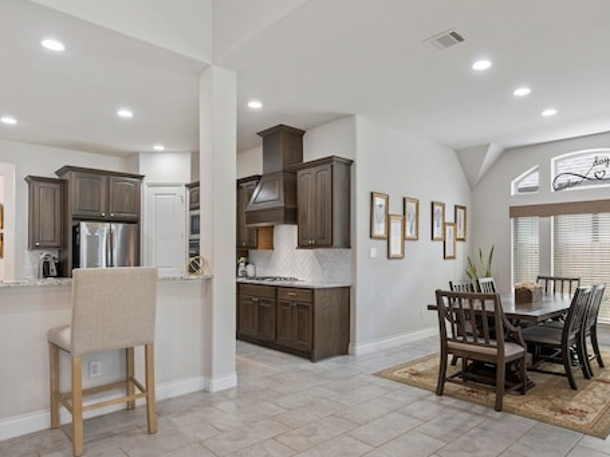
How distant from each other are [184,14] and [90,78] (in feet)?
4.25

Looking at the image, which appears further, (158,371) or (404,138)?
(404,138)

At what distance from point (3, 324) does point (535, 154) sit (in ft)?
22.6

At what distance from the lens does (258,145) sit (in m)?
6.70

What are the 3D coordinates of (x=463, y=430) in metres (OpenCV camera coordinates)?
(1.11, 1.42, 2.78)

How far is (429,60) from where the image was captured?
3.71 metres

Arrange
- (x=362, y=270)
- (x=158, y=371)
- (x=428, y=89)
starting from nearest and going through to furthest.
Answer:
(x=158, y=371), (x=428, y=89), (x=362, y=270)

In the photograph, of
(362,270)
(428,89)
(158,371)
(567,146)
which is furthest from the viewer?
(567,146)

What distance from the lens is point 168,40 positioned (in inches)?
141

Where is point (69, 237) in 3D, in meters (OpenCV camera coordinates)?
(-3.53, 0.16, 6.48)

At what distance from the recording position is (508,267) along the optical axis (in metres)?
6.55

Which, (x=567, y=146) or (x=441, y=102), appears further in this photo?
(x=567, y=146)

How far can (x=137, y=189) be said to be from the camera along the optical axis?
7.13m

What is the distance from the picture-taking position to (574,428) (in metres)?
2.75

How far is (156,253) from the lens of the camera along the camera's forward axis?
24.0 feet

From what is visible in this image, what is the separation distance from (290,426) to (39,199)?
567 cm

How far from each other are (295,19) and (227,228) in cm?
181

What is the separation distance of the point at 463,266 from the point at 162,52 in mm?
5475

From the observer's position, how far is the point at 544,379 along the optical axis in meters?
3.83

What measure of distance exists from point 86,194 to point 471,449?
20.7 feet

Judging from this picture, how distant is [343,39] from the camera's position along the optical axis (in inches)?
133

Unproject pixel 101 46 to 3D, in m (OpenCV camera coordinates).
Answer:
(-1.62, -1.46, 3.53)

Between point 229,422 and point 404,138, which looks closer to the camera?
point 229,422
